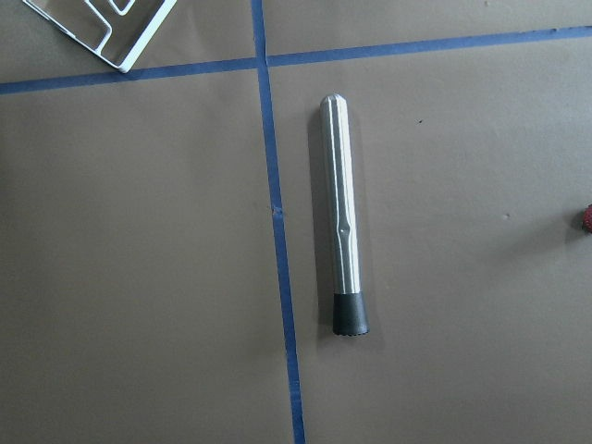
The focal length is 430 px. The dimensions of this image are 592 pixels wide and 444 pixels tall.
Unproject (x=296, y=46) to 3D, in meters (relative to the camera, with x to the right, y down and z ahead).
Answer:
(0.000, -0.159, 0.384)

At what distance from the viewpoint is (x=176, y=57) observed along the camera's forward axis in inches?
15.09

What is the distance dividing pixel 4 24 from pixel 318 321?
0.387 m

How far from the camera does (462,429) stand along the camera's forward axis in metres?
0.389

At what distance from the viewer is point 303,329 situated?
387 mm

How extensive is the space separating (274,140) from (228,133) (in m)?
0.042

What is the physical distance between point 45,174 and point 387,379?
35.7 cm

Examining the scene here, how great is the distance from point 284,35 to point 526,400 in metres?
0.396

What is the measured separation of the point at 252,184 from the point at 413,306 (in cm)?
18.2

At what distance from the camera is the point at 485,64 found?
38.5cm

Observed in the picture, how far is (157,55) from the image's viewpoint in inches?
15.09

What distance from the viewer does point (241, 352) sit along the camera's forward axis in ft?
1.269

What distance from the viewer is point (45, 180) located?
0.384 metres

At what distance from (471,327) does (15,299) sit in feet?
1.347

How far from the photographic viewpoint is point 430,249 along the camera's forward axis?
38.7 centimetres

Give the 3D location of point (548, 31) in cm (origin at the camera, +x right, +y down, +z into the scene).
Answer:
(22.7, -17.3, 38.5)

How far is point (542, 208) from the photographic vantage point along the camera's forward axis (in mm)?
387

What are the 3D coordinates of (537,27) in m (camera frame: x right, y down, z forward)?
(0.217, -0.177, 0.385)
